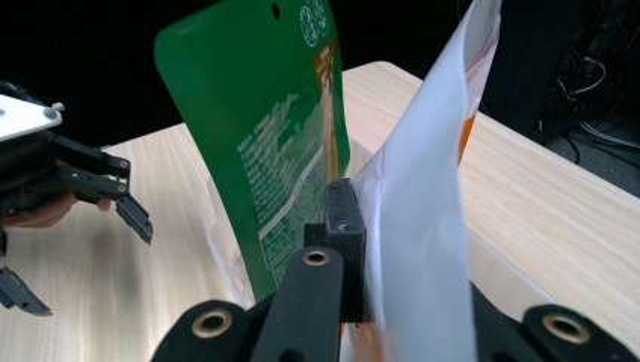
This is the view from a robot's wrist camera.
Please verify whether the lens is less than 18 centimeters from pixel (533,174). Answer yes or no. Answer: No
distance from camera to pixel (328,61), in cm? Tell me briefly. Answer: 20.6 centimeters.
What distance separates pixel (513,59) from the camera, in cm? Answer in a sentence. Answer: Pixel (513,59) sits about 117.0 centimeters away.
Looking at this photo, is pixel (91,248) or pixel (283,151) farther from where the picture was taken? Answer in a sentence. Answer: Pixel (91,248) is the more distant one.
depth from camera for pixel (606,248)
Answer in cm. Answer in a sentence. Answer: It's 29.4 centimeters away.
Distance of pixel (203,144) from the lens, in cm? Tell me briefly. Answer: About 11.4 centimeters.
